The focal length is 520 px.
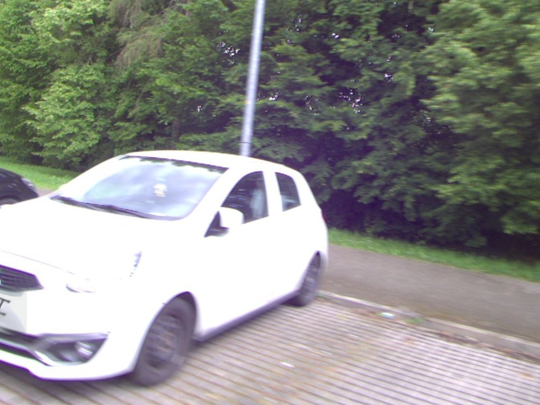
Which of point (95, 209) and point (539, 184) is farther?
point (539, 184)

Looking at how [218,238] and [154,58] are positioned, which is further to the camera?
[154,58]

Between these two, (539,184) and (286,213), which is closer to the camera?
(286,213)

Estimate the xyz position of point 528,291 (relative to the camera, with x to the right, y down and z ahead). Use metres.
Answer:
(3.48, 1.16, 7.08)

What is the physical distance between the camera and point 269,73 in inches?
497

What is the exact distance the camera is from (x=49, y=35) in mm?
19077

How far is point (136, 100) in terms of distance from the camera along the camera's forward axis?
21005 millimetres

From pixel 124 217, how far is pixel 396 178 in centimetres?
892

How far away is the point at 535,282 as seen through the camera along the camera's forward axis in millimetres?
8179

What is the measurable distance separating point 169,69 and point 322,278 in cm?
1187

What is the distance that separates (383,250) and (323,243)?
4.48m

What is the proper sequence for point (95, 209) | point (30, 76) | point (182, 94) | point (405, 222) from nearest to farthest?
point (95, 209), point (405, 222), point (182, 94), point (30, 76)

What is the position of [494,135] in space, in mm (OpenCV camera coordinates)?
(3699, -1071, 8588)

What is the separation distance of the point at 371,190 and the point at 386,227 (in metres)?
1.11

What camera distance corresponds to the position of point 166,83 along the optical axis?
14708mm

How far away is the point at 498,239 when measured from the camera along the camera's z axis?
14081 mm

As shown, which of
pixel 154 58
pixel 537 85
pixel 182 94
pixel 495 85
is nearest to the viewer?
pixel 537 85

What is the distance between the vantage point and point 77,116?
20.2 m

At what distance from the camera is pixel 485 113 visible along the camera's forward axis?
8.90 metres

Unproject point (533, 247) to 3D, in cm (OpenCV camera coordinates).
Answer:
(649, 107, 1289)

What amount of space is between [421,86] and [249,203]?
27.4ft

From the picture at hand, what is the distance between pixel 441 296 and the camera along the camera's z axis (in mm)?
6319

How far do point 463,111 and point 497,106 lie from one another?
531mm
